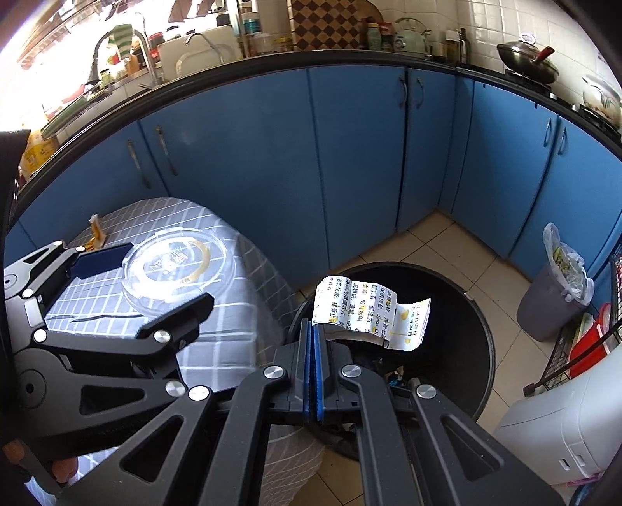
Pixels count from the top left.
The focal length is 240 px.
The depth of pixel (x=423, y=202) is 100 centimeters.
The depth of pixel (x=467, y=388) is 21 centimeters.
The depth of pixel (x=391, y=320) is 12 centimeters.
The depth of pixel (x=249, y=167) is 51 centimeters.
The depth of pixel (x=198, y=90) is 34 centimeters.
The depth of pixel (x=114, y=253) is 13 centimeters.
The segment joining pixel (x=467, y=388) and pixel (x=423, y=202) has a length of 97 centimeters.
